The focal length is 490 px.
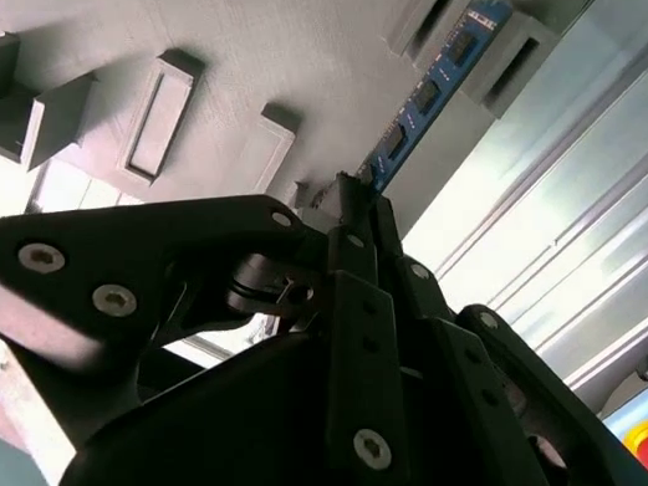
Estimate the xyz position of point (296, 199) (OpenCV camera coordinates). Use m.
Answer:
(-0.013, -0.020, 0.228)

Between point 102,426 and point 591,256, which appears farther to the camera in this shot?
point 591,256

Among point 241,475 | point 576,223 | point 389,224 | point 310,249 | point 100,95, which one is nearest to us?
point 241,475

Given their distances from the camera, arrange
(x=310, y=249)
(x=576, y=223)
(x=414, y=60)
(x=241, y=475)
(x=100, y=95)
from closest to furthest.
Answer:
(x=241, y=475), (x=310, y=249), (x=414, y=60), (x=100, y=95), (x=576, y=223)

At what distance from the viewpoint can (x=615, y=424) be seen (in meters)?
0.263

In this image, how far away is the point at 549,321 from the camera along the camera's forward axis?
27.8cm

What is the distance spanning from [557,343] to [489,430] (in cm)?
23.7

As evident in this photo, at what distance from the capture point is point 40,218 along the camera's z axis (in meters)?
0.081

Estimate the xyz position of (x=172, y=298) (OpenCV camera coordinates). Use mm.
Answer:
(-30, 11, 96)

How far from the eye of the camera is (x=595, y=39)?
0.658 feet

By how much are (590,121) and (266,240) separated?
17.9 centimetres

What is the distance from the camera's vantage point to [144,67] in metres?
0.211

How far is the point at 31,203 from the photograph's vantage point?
0.852ft

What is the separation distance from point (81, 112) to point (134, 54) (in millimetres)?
38

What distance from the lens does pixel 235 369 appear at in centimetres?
7.7

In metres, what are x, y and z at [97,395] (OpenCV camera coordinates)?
(-0.034, 0.023, 0.072)

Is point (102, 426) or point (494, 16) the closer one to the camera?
point (102, 426)

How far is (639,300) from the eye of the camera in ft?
0.875

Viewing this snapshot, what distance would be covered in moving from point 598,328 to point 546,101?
0.462 feet

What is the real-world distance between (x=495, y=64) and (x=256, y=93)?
0.098 meters

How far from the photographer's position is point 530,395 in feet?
0.352

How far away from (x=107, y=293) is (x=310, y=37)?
0.158 m

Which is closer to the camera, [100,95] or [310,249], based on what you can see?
[310,249]
